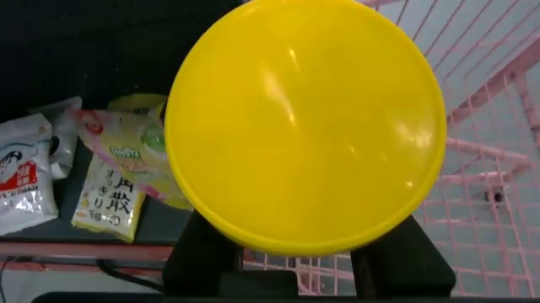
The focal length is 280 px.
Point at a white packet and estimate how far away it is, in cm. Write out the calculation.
Location: (29, 209)
Endpoints: (29, 116), (29, 226)
Size in pixels = 226 - 116 = 110 px
Physical size ≈ 21.0 cm
Distance from the camera = focal length × physical size / size in pixels = 280 × 21.0 / 110 = 53.5 cm
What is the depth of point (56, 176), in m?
0.523
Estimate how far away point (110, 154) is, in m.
0.352
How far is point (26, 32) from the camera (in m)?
0.430
